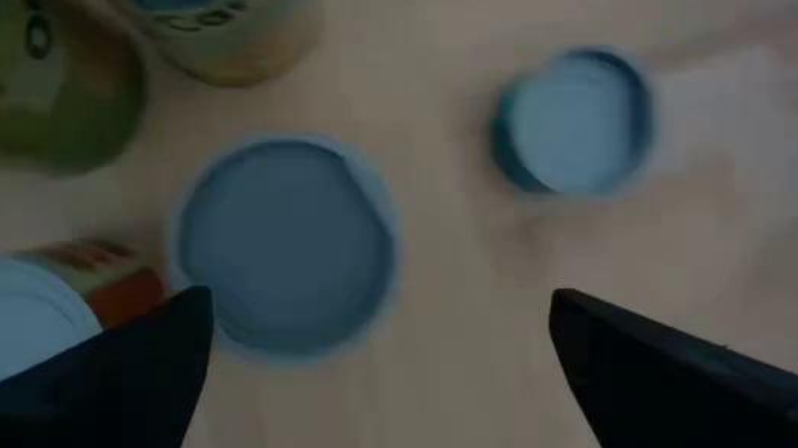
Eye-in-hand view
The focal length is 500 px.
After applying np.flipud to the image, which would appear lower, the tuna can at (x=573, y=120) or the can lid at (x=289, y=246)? the tuna can
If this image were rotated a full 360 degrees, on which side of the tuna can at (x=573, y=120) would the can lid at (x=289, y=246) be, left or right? left
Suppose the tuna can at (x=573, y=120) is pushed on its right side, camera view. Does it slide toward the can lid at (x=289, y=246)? yes
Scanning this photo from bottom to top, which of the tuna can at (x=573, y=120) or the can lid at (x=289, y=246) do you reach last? the tuna can
